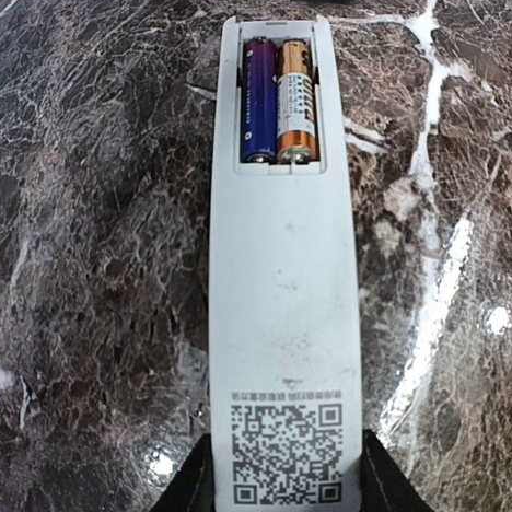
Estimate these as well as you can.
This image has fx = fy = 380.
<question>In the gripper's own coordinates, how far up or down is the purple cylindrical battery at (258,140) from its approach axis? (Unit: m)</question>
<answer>0.074 m up</answer>
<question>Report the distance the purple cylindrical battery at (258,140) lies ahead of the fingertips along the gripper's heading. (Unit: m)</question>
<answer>0.037 m</answer>
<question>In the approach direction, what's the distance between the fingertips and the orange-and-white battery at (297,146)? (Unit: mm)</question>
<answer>35 mm</answer>
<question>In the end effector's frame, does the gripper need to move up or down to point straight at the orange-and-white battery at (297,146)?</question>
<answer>up</answer>
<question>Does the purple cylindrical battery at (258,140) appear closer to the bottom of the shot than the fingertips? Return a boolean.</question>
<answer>false</answer>
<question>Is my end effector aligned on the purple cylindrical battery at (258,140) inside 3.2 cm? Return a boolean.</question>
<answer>false</answer>
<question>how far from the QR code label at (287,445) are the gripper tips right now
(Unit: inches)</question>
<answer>0.7 in</answer>
